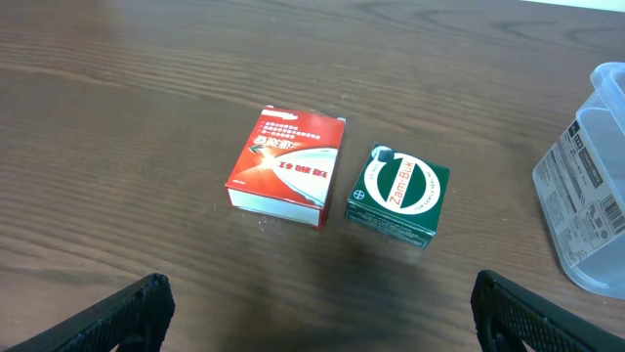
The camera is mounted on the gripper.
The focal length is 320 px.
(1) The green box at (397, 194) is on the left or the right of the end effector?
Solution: Confirmed: right.
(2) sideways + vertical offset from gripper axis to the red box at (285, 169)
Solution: To line the gripper up with the red box at (285, 169) in its own frame, it should move 21 millimeters to the left and 25 millimeters down.
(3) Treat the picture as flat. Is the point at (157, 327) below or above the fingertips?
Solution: The point at (157, 327) appears below the fingertips in the picture.
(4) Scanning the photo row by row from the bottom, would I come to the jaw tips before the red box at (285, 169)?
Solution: Yes.
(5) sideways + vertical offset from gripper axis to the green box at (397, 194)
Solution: Move 59 millimeters to the right and 38 millimeters down.
